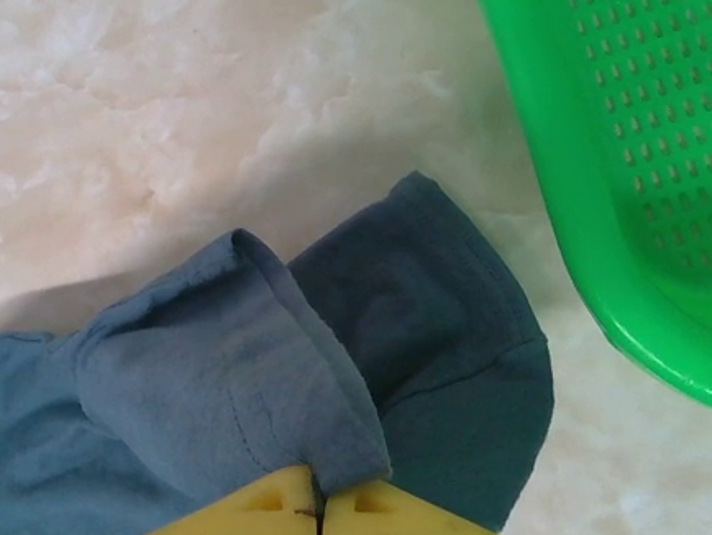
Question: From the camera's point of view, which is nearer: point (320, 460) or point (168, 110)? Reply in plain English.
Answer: Point (320, 460), I think.

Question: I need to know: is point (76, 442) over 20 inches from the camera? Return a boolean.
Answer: False

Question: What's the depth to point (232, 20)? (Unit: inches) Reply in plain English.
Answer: The camera is 12.0 inches from point (232, 20).

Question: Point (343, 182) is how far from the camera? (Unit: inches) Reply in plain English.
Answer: About 11.2 inches.

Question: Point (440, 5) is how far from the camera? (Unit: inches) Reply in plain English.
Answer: It's 11.3 inches away.

